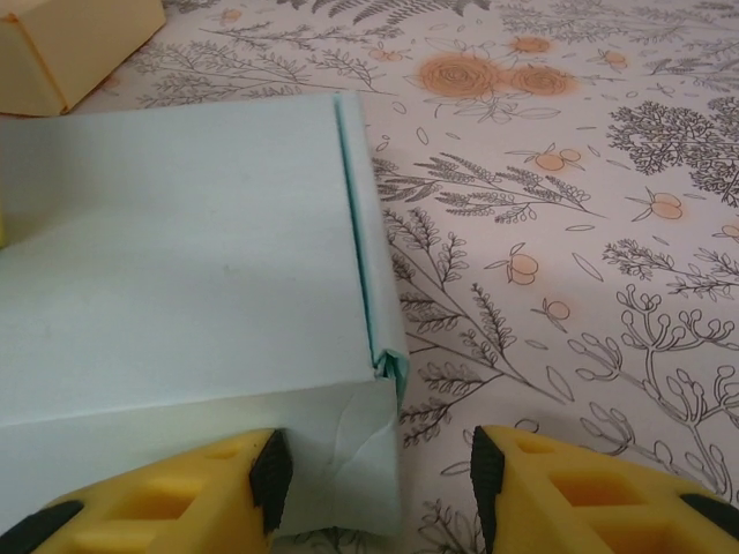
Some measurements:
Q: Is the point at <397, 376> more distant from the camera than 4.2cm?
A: yes
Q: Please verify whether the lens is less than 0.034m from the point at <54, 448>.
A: no
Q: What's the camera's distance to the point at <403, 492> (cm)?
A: about 11.2cm
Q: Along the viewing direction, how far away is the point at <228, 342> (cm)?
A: about 8.7cm
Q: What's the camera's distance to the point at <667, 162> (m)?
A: about 0.190m
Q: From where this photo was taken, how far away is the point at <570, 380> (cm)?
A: about 12.9cm
